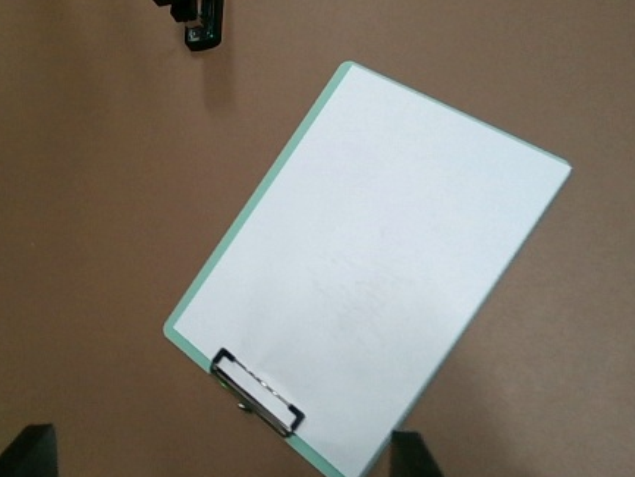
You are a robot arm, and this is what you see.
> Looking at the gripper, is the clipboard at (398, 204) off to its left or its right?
Right, that's it.
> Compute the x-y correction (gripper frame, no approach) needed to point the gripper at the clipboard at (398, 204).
Move 12.5 centimeters right and 4.9 centimeters up.
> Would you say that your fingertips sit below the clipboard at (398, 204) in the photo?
Yes.
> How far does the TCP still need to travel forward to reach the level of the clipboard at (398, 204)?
Something like 32.3 centimeters.
